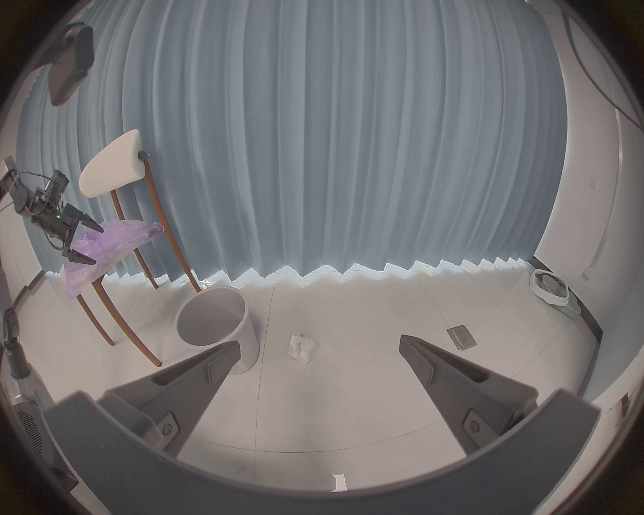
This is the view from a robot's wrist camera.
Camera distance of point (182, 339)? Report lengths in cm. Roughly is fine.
34 cm.
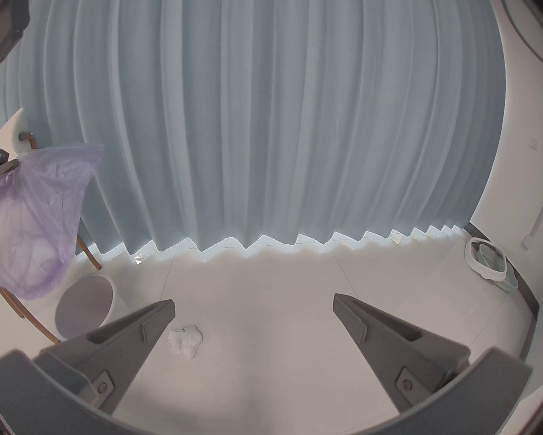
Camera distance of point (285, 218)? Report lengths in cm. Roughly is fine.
76 cm.
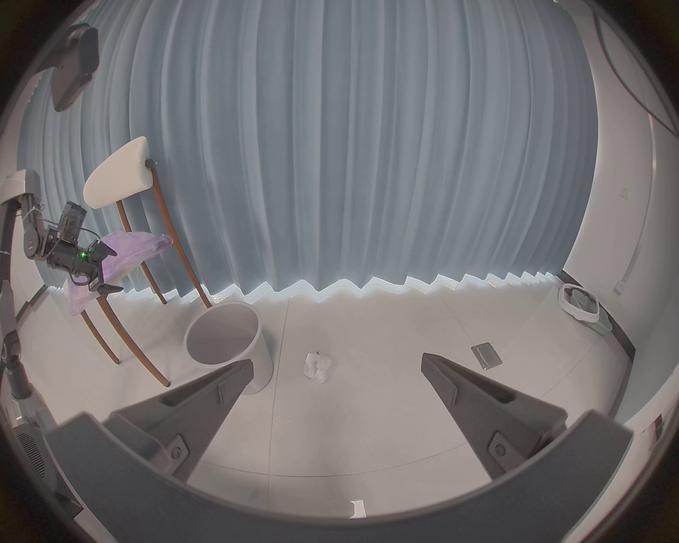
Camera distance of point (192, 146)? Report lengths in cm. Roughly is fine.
51 cm.
